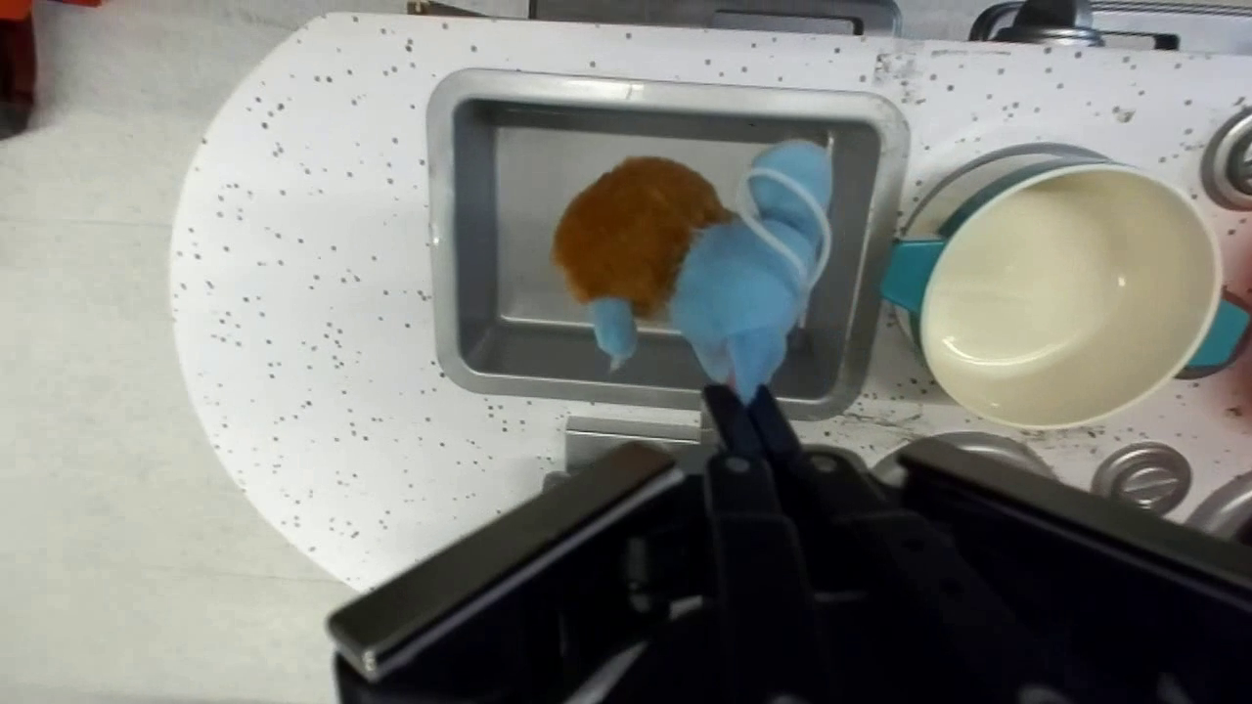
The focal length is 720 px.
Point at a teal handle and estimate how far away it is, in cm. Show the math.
Pixel: (915, 252)
Edge pixels: (896, 305), (921, 239)
Size in pixels = sqrt((921 - 896)**2 + (305 - 239)**2) = 71 px
Physical size ~ 3.0 cm
Distance = focal length * physical size / size in pixels = 720 * 3.0 / 71 = 30.4 cm
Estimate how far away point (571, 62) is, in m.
0.37
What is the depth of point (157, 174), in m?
1.03
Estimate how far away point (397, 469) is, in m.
0.47
